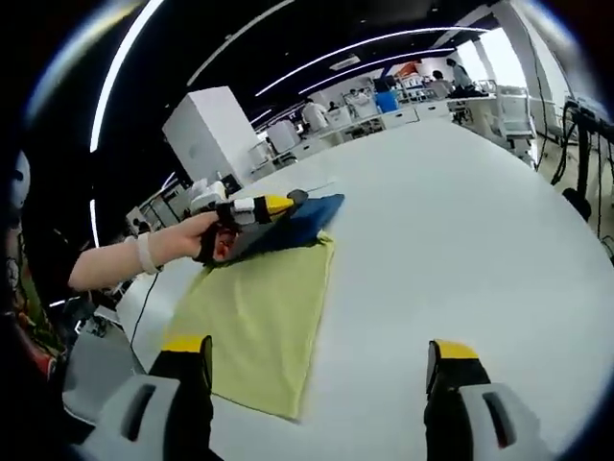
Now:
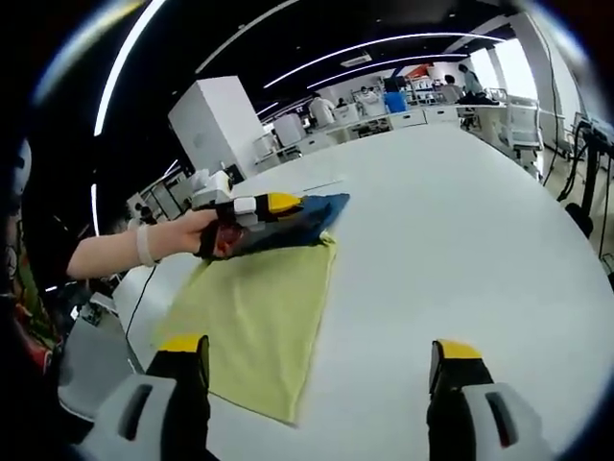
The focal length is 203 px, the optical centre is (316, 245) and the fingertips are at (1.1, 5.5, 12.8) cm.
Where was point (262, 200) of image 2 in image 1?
[260, 201]
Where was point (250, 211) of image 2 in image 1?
[250, 210]
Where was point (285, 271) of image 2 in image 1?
[284, 271]
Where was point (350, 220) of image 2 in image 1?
[347, 219]
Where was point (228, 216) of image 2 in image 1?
[228, 217]
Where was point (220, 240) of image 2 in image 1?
[219, 245]
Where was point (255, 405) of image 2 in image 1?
[258, 404]
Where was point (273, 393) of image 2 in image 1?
[276, 390]
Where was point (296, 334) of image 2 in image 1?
[297, 331]
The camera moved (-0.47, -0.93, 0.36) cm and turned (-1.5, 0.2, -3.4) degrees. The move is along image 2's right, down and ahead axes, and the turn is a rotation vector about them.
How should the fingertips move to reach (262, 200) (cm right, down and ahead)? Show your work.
Same point in image 1: (260, 201)
Lens distortion: small
Corrected for the turn = (260, 201) rotated by (1.5, -0.2, 3.4) degrees = (262, 192)
Disparity in y = 192 - 200 = -8 px, too small to triangulate
Depth ~ 29.8 cm
Right of the camera ~ -8.4 cm
Down from the camera ~ -6.9 cm
From the fingertips = (right, down, depth) - fingertips = (-8.4, -6.9, 29.8) - (1.1, 5.5, 12.8) = (-9.5, -12.4, 17.0) cm
Would the fingertips close on that exact spot? no
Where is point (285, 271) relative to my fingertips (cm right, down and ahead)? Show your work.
Same point in image 1: (284, 271)
Lens distortion: small
Corrected for the turn = (284, 271) rotated by (1.5, -0.2, 3.4) degrees = (282, 264)
Disparity in y = 264 - 271 = -7 px, too small to triangulate
Depth ~ 28.2 cm
Right of the camera = (x - centre x) * depth / focal length = (285 - 316) * 28.2 / 203 = -4.3 cm
Down from the camera = (y - centre y) * depth / focal length = (271 - 245) * 28.2 / 203 = 3.6 cm
From the fingertips = (right, down, depth) - fingertips = (-4.3, 3.6, 28.2) - (1.1, 5.5, 12.8) = (-5.4, -1.9, 15.4) cm
Would the fingertips close on that exact spot? no
